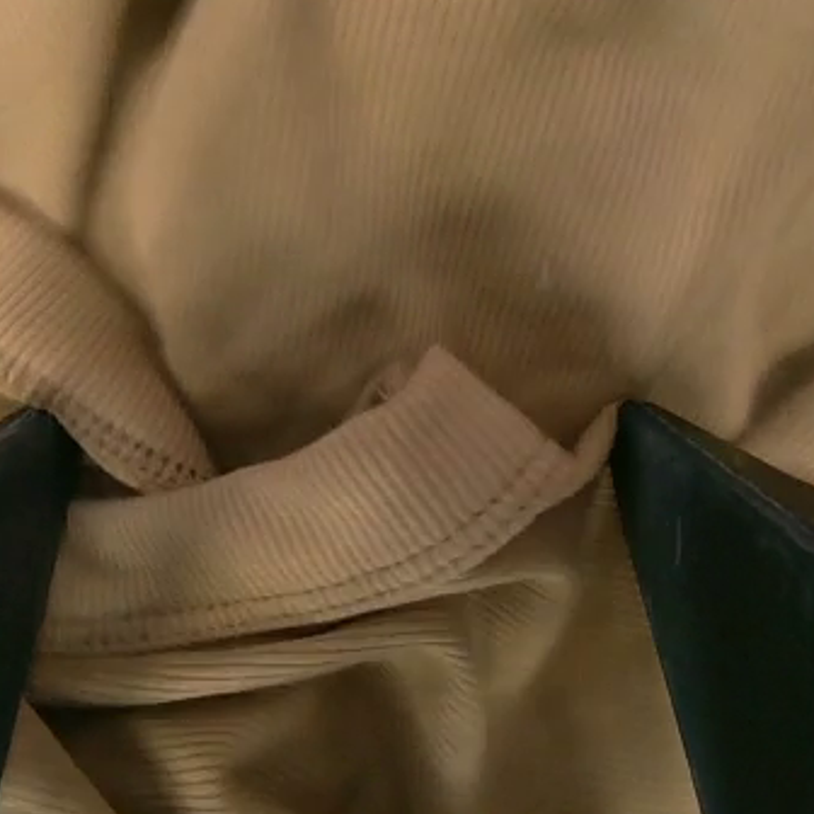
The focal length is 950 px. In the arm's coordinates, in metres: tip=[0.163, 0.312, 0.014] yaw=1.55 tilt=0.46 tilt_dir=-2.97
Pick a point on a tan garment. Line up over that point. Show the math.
Tan garment: pixel (165, 76)
Where the gripper would land: (340, 427)
Offset right in the image ≈ -0.020 m
Offset up in the image ≈ 0.056 m
Image right, in the arm's axes = (cos(yaw), sin(yaw)) = (cos(1.55), sin(1.55)) = (0.021, 1.000)
Image up, in the arm's axes = (-sin(yaw), cos(yaw)) = (-1.000, 0.021)
Move = offset right · image right + offset up · image up = -0.020 · (0.021, 1.000) + 0.056 · (-1.000, 0.021) = (-0.056, -0.019) m
New position = tip + move = (0.163, 0.312) + (-0.056, -0.019) = (0.107, 0.293) m
Length of the move = √((-0.056)² + (-0.019)²) = 0.059 m
Lined up already (within 0.02 m)? 0.059 ≥ 0.02, so no
